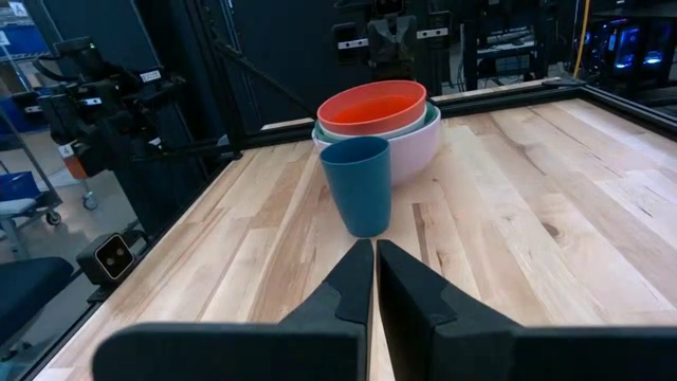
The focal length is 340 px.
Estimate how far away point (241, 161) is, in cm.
73.7
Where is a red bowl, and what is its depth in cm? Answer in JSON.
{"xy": [379, 106], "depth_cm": 52.9}
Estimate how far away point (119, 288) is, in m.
0.41
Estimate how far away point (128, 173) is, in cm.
213.1
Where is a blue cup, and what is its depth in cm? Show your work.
Pixel: (365, 183)
Edges: (330, 188), (390, 185)
Size in the image = √((390 - 330)² + (188 - 185)²) = 60 px
True size ≈ 6.5 cm
Depth = focal length · true size / size in the image = 340 · 6.5 / 60 = 36.8 cm
